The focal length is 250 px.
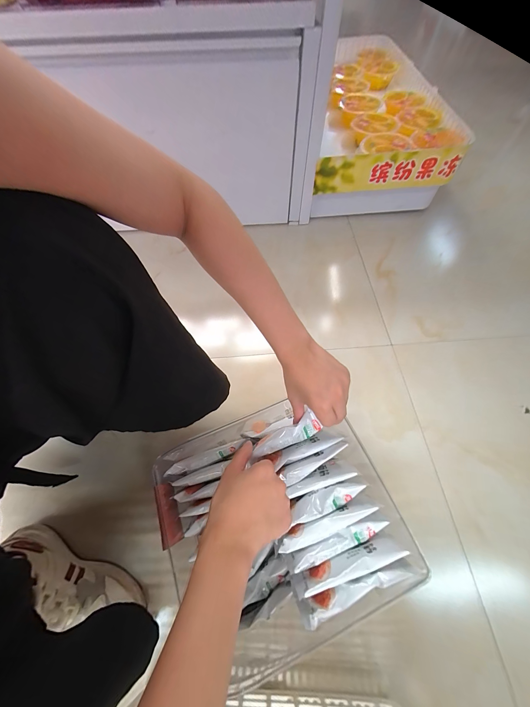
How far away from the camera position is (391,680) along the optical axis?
0.336 m

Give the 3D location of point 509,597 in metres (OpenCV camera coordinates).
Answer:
(0.361, 0.359, 0.363)

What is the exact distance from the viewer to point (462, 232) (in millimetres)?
805

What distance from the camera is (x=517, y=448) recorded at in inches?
18.24

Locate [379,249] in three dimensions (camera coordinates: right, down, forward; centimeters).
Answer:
(31.6, -28.6, 67.8)

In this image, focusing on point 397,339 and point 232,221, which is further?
point 397,339

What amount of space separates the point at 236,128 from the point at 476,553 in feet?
3.083

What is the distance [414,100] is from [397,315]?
0.656 metres

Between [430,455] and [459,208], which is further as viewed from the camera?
[459,208]

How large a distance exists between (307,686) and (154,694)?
0.326m

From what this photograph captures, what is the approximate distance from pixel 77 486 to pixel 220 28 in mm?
827

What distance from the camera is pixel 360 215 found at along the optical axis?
742 mm

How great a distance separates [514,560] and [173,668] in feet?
1.668

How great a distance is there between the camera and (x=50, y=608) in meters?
0.302

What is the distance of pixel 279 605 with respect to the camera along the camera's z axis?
0.306 metres

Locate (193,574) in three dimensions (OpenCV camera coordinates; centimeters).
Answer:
(-5.9, 18.2, 20.3)

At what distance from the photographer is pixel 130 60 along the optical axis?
1.535 ft

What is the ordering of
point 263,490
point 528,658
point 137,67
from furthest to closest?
point 137,67 → point 528,658 → point 263,490

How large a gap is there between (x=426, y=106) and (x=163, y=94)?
706mm

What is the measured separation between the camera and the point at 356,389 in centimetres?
50.8

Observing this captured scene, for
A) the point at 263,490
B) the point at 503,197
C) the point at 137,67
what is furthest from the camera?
the point at 503,197

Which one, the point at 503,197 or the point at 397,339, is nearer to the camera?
the point at 397,339

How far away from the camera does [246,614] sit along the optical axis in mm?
312
